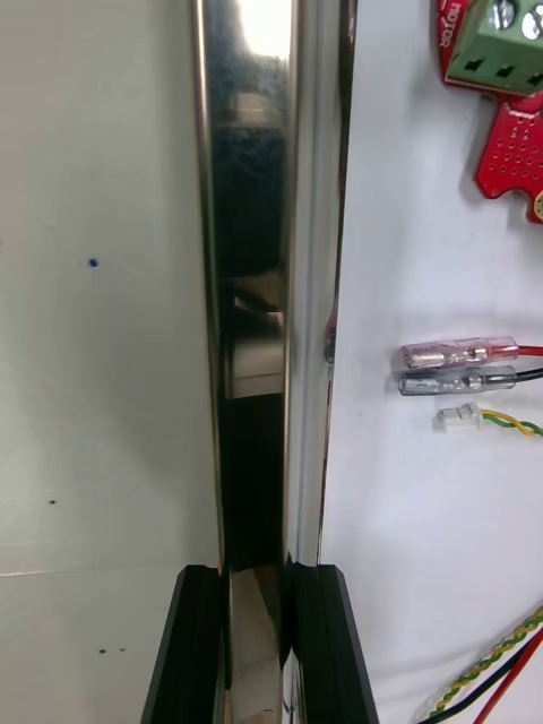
the spot at (x=451, y=723) depth value (inches): 8.5
